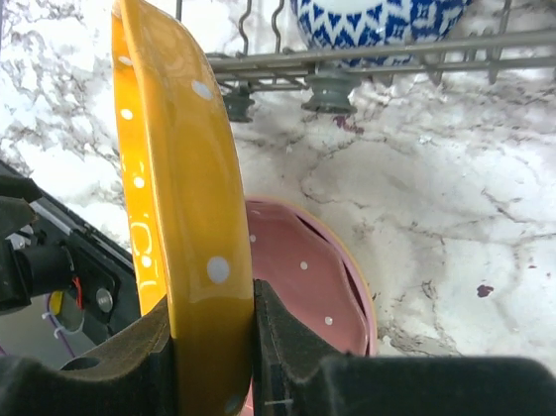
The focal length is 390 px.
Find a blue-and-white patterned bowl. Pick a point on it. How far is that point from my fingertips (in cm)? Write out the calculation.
Where the fingertips would meet: at (226, 289), depth ≈ 14.9 cm
Blue-and-white patterned bowl: at (332, 23), depth ≈ 22.4 cm
Forward = object depth − fingertip depth = 22.4 − 14.9 = 7.5 cm
Right of the fingertips ≈ 5.8 cm
Down from the fingertips ≈ -14.5 cm
Straight-line distance = √(forward² + right² + down²) = √(7.5² + 5.8² + (-14.5)²) = 17.3 cm
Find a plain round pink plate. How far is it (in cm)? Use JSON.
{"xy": [299, 256], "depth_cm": 28.5}
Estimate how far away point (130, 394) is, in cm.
6.0
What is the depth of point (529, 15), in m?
0.215
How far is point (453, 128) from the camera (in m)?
0.246
